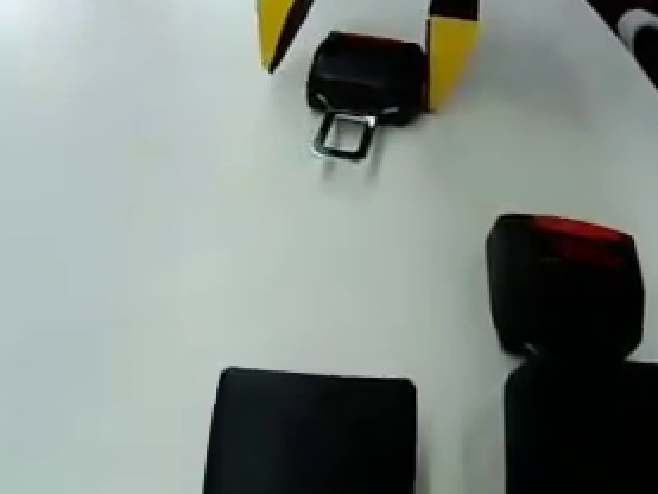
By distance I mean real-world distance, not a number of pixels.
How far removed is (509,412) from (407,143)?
0.128 metres

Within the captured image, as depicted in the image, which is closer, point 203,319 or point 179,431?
point 179,431

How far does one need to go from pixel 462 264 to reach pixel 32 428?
0.159 meters

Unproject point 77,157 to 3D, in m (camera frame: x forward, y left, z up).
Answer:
(0.216, 0.116, 0.047)

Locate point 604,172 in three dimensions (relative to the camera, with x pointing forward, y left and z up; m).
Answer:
(0.216, -0.132, 0.042)

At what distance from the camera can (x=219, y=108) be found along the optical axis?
0.233m

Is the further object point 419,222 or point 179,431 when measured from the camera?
point 419,222

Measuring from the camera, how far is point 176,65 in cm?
26.2

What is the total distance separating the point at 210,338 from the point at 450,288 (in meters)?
0.083

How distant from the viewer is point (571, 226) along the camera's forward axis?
152 millimetres

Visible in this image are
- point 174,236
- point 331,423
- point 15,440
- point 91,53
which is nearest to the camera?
point 331,423

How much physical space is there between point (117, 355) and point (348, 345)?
7.6 centimetres

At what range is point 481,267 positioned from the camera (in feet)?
0.580

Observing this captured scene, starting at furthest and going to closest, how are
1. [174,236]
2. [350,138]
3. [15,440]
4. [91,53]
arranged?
[91,53] > [350,138] > [174,236] > [15,440]

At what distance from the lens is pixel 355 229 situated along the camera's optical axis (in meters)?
0.186

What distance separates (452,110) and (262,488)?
19.6cm

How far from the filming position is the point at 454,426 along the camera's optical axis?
0.140 metres

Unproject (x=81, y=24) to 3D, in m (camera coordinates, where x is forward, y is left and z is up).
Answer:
(0.314, 0.170, 0.173)

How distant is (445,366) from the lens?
0.152 metres

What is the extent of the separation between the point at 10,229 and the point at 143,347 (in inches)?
3.78

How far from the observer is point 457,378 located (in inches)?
5.89

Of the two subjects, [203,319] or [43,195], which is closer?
[203,319]

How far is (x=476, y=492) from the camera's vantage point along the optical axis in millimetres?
127
